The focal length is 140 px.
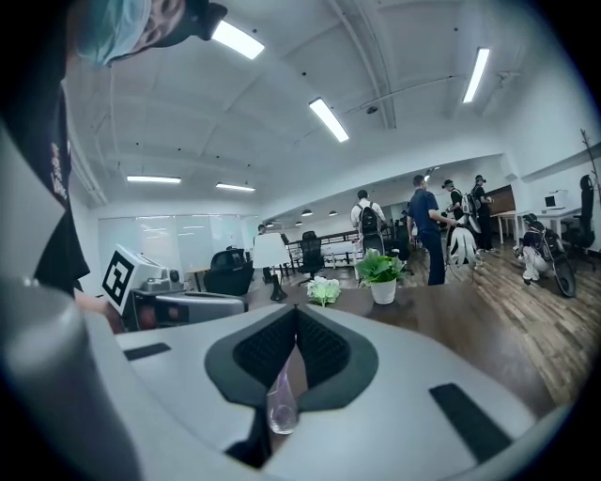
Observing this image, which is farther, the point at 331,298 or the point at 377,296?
the point at 331,298

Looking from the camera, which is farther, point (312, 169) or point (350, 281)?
point (312, 169)

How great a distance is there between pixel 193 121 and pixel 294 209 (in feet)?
12.324

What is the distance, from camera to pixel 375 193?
4.840 metres

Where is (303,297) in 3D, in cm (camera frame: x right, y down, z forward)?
(2.1, 32.4, 72.8)

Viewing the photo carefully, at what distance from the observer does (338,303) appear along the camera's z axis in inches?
22.65

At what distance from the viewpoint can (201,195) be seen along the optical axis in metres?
4.079

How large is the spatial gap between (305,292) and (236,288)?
2.379 feet

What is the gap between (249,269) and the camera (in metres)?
1.226

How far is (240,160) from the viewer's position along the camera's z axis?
12.669 feet

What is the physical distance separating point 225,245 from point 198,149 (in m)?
3.034

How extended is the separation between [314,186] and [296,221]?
2005mm

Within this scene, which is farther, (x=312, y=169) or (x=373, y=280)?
(x=312, y=169)

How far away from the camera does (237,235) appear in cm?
489.7

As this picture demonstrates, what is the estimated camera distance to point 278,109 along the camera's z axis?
91.90 inches

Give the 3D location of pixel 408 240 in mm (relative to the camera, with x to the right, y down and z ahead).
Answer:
(2002, 55, 2258)

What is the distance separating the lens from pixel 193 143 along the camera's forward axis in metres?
2.604

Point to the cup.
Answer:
[282,407]
